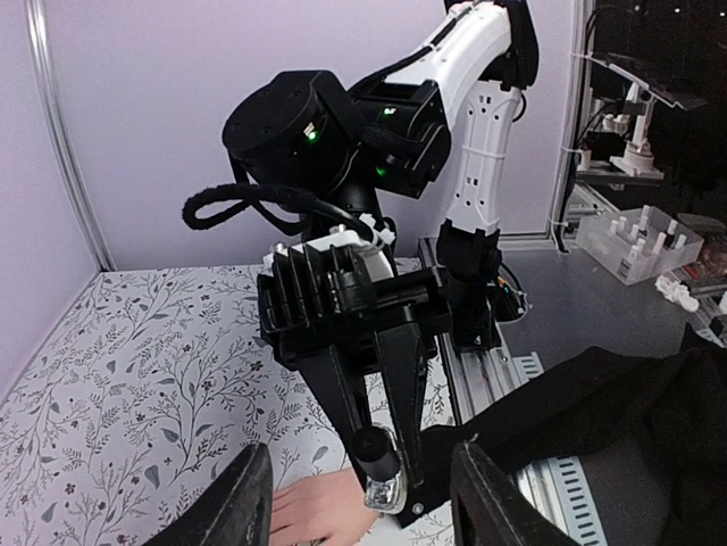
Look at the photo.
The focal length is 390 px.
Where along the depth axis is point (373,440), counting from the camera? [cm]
~13.1 centimetres.
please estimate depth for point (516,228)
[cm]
~75.8 centimetres.
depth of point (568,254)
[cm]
~70.2 centimetres.
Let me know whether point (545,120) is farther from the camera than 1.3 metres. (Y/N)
N.
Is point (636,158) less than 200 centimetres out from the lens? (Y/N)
Y.
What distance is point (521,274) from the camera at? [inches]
~25.8 inches.
